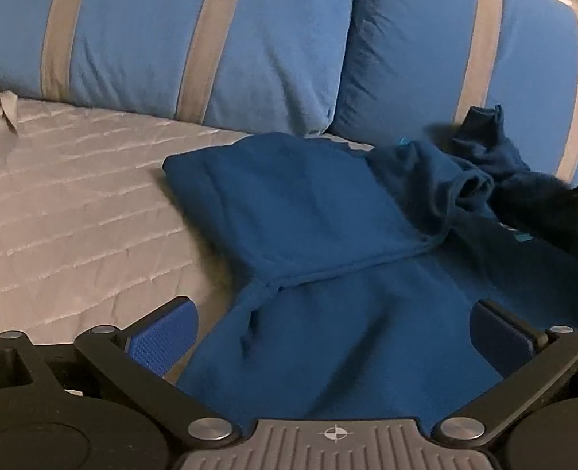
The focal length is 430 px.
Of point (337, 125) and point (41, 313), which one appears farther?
point (337, 125)

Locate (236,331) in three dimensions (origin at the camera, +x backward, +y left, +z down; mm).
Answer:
(-255, 33, 59)

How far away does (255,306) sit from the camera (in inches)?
10.87

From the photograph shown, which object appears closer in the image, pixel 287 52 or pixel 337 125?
pixel 287 52

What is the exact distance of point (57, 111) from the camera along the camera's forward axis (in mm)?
486

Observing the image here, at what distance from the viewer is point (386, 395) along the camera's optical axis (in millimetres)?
236

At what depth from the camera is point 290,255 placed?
0.329 metres

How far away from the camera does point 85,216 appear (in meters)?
0.348

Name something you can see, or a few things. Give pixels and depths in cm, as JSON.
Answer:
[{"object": "dark blue sweatshirt", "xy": [339, 258], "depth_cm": 34.1}, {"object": "grey quilted bedspread", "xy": [52, 189], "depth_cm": 36.8}, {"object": "blue striped pillows", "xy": [201, 11], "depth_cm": 46.3}]

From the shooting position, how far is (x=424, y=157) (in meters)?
0.467

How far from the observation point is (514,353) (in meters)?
0.097

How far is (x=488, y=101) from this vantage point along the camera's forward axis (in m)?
0.538

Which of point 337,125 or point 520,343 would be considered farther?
point 337,125

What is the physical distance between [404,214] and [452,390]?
230mm

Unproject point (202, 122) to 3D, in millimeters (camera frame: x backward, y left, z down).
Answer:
(-539, 117, -147)

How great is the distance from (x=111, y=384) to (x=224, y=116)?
0.496 meters

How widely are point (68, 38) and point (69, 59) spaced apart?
0.027 m

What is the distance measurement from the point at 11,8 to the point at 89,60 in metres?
0.140
